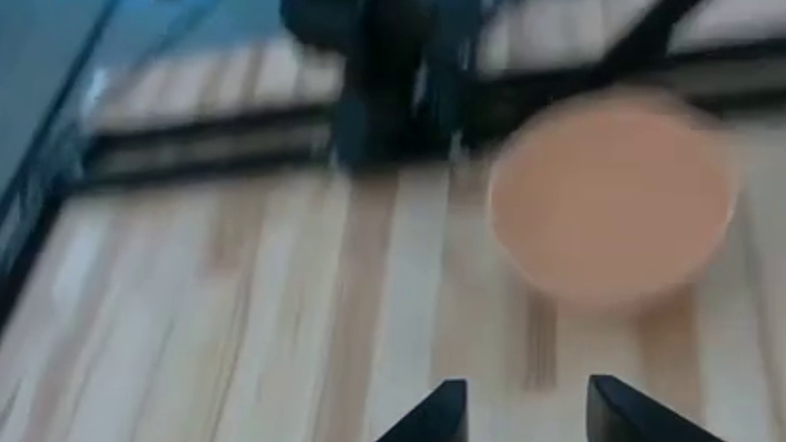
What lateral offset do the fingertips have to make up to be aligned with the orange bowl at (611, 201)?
right by 84 millimeters
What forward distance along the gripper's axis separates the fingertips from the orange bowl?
311 millimeters
